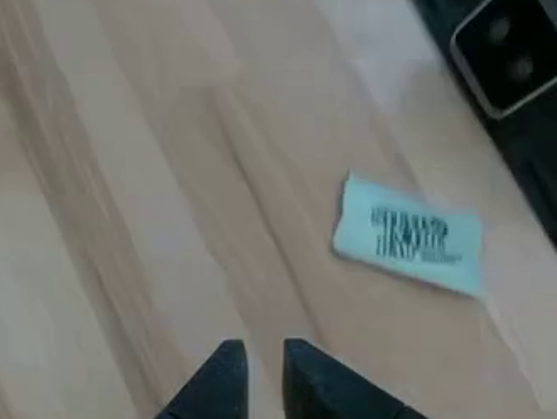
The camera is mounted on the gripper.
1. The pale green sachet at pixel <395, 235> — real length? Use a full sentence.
In real life, the pale green sachet at pixel <395, 235> is about 2.4 in long.
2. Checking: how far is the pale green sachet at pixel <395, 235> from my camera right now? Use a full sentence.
The estimated depth of the pale green sachet at pixel <395, 235> from the camera is 8.6 in.
